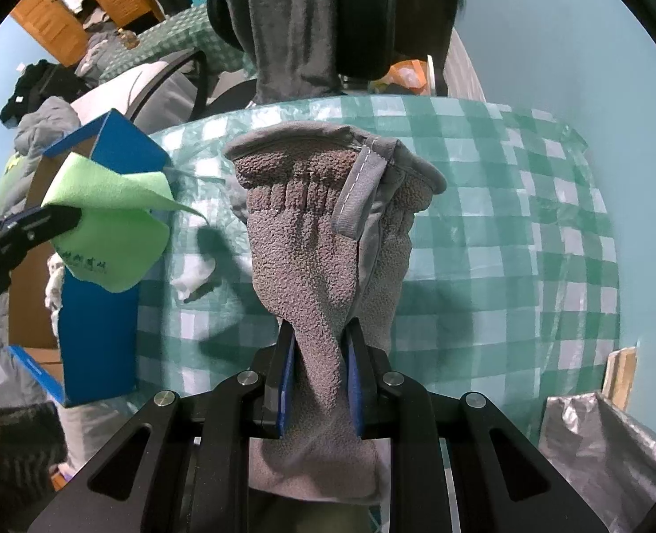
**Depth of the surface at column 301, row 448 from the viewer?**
In this image, the depth of the surface at column 301, row 448 is roughly 9.2 cm.

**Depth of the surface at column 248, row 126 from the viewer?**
In this image, the depth of the surface at column 248, row 126 is roughly 27.8 cm.

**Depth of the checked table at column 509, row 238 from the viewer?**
In this image, the depth of the checked table at column 509, row 238 is roughly 21.9 cm.

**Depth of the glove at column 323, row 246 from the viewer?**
In this image, the depth of the glove at column 323, row 246 is roughly 9.7 cm.

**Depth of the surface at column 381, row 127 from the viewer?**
In this image, the depth of the surface at column 381, row 127 is roughly 25.6 cm.

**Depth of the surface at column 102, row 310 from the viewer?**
In this image, the depth of the surface at column 102, row 310 is roughly 20.3 cm.

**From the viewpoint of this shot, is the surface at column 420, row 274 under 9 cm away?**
No

